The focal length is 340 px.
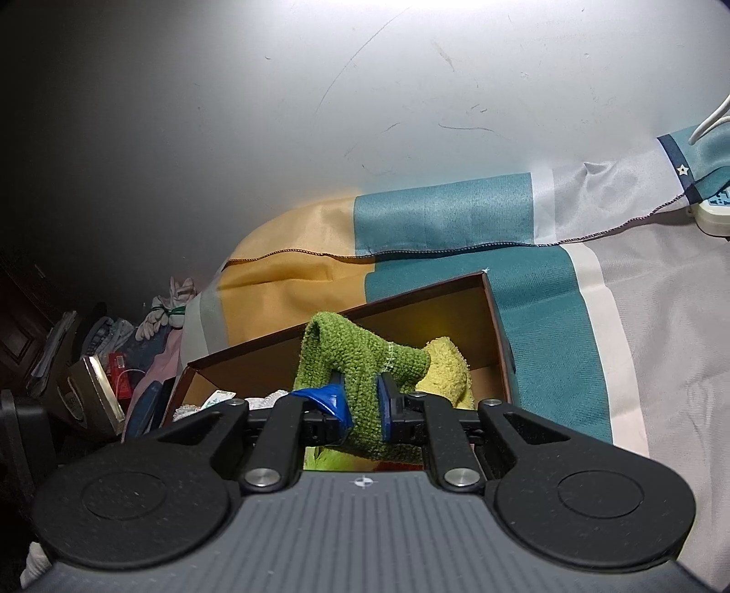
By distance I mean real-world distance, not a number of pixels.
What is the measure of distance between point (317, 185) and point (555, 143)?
0.328 metres

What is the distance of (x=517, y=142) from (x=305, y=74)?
0.271m

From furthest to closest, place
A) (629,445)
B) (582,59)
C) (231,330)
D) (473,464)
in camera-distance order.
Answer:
1. (231,330)
2. (582,59)
3. (629,445)
4. (473,464)

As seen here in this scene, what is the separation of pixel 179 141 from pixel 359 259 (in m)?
0.358

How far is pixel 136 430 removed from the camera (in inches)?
20.13

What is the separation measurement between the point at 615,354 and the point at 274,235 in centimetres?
45.2

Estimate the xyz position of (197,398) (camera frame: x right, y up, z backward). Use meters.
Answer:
(-0.185, -0.113, -0.332)

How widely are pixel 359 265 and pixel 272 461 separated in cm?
40.2

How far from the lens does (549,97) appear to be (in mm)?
298

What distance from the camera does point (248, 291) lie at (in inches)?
18.68

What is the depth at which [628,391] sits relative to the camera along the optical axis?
19.4 centimetres

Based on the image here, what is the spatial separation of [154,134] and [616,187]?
67.8 centimetres

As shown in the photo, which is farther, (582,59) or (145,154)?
(145,154)

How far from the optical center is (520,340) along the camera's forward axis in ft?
0.926

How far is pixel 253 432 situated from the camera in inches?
3.33

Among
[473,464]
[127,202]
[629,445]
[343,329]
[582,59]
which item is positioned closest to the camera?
[473,464]

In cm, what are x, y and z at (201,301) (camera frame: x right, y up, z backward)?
(-24.7, -0.8, -47.6)

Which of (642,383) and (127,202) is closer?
(642,383)

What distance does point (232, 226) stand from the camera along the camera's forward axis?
0.563 m

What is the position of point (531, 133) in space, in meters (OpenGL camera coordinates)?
(0.197, 0.193, -0.336)

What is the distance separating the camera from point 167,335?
71.1 cm

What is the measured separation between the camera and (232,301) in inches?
18.63

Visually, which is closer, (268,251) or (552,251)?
(552,251)
